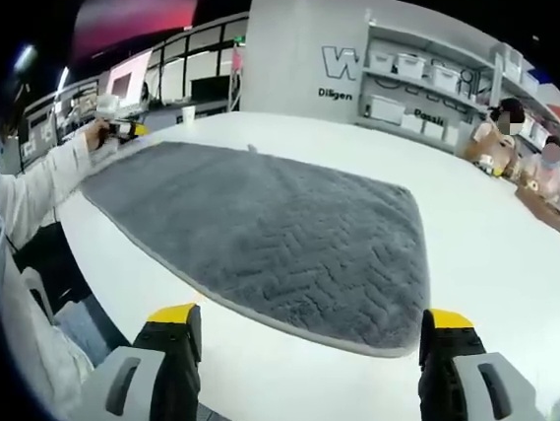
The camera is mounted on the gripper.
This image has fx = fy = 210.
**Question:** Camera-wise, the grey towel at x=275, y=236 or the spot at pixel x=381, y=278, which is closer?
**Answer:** spot at pixel x=381, y=278

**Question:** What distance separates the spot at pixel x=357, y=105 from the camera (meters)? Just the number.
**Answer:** 2.32

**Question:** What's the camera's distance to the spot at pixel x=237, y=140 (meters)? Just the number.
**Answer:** 0.59

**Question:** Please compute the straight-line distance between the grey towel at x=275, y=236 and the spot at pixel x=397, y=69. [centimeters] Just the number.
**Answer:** 230

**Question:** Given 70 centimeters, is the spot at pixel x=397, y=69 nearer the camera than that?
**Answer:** No.

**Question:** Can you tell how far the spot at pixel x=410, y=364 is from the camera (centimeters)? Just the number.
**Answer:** 10

